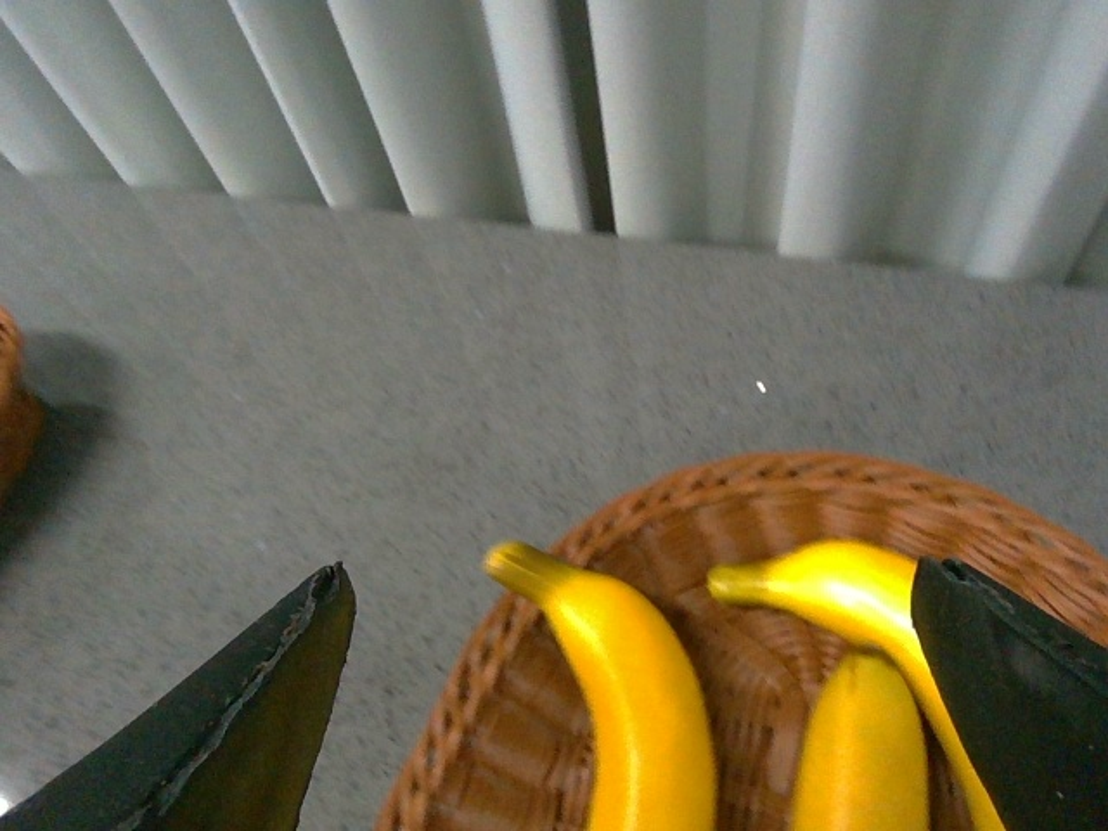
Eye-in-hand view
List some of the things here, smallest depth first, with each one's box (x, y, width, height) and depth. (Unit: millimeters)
yellow banana: [485, 542, 230, 289]; 217 mm
yellow banana: [791, 651, 139, 180]; 220 mm
brown wicker basket: [376, 454, 732, 377]; 248 mm
yellow banana: [708, 540, 296, 291]; 253 mm
white curtain: [0, 0, 1108, 282]; 373 mm
brown wicker basket: [0, 306, 43, 194]; 431 mm

